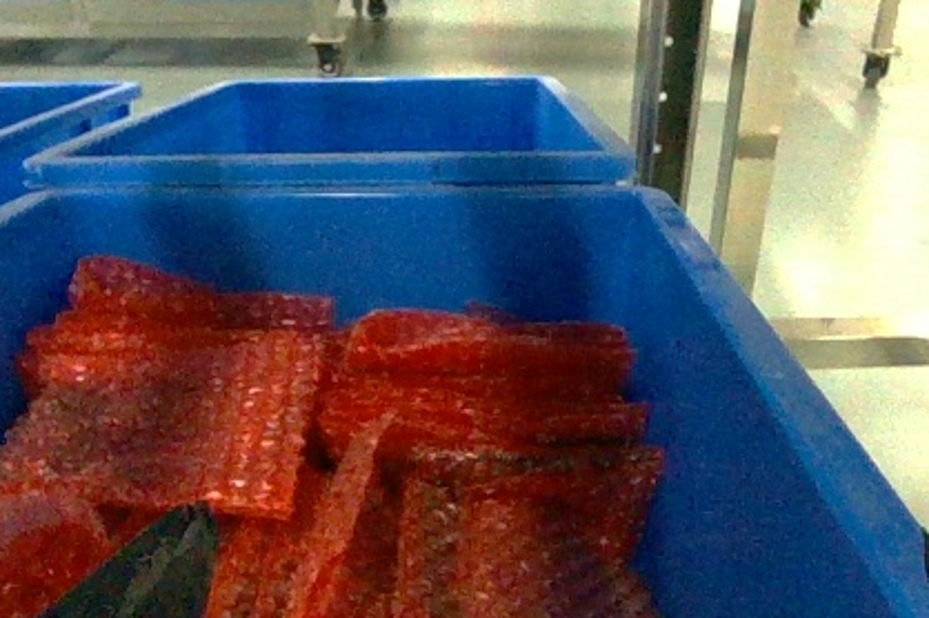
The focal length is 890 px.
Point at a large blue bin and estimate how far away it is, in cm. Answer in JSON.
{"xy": [305, 132], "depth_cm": 93.5}
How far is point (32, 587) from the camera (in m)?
0.285
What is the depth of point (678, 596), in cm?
35.2
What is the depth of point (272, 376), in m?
0.401
